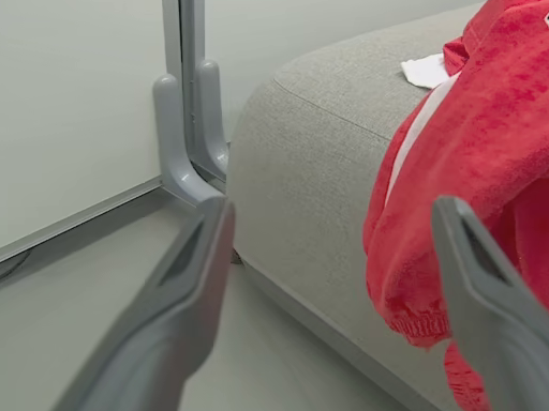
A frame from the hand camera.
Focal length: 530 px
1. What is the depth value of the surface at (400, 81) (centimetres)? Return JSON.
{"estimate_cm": 49.3}
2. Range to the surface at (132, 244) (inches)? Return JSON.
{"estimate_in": 33.2}
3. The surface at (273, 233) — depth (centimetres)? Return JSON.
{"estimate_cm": 57.1}
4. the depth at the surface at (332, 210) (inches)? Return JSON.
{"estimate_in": 19.2}
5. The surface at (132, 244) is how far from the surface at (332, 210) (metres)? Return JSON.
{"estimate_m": 0.450}
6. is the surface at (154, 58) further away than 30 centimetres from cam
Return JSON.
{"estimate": true}
